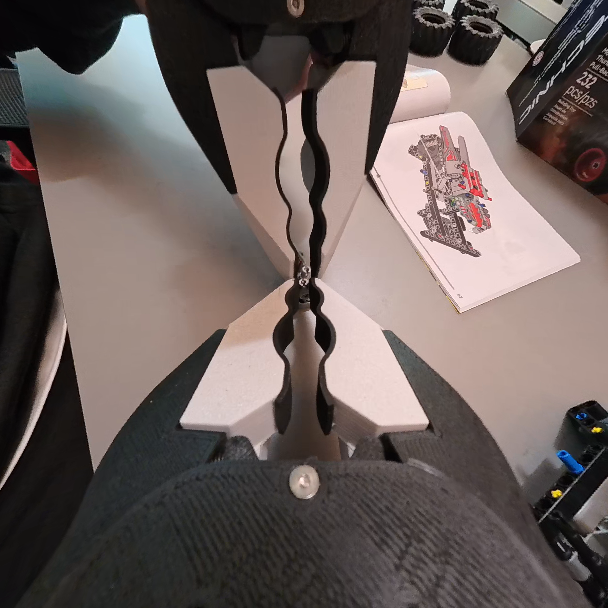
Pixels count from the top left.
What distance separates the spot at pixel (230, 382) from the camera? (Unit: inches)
~2.9 in
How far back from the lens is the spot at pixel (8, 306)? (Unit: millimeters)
~176 mm
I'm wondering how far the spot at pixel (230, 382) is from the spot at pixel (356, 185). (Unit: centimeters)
~10.7 cm
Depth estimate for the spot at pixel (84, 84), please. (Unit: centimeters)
~23.9 cm
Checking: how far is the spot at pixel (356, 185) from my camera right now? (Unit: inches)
~4.9 in
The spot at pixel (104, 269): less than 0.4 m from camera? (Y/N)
Y
